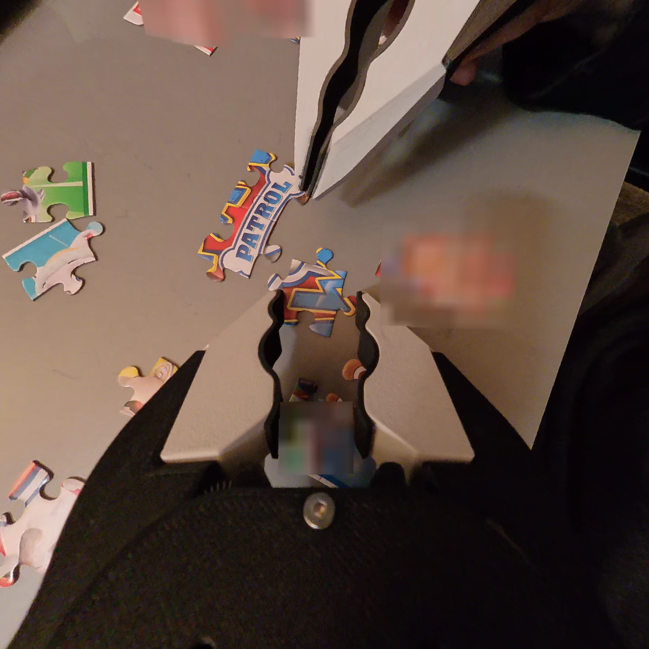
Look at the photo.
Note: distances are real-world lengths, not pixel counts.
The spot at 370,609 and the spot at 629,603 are eighteen centimetres apart.
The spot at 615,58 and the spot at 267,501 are twenty-eight centimetres apart.
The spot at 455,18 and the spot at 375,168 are eight centimetres apart.
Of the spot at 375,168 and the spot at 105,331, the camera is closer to the spot at 105,331.
